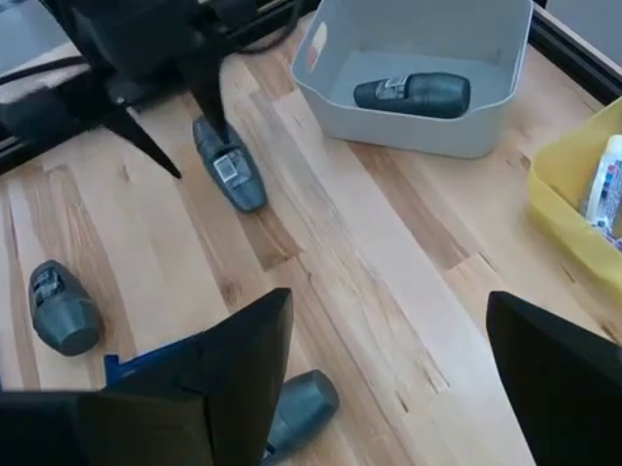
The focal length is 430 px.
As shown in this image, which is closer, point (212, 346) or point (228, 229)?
point (212, 346)

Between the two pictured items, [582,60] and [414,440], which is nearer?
[414,440]

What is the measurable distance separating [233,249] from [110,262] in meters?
0.129

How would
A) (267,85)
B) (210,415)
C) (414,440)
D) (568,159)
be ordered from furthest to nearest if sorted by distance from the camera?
1. (267,85)
2. (568,159)
3. (414,440)
4. (210,415)

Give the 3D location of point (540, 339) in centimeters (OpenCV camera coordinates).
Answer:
(4.4, 2.0, 7.7)

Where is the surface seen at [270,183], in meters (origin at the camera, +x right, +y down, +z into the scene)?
(-0.040, -0.050, 0.438)

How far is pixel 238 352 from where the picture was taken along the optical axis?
0.072 meters

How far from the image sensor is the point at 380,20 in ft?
1.478

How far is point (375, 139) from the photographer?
41.6 cm

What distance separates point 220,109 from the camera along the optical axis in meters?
0.344

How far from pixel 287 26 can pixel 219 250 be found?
30.8 cm

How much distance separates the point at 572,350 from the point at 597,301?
0.307 m

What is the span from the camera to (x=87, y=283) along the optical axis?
17.21 inches

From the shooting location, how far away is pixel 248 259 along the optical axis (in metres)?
0.405

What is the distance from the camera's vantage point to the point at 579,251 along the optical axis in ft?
1.018

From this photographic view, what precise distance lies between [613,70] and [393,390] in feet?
1.192

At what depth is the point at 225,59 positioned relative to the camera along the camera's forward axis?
54.0 cm
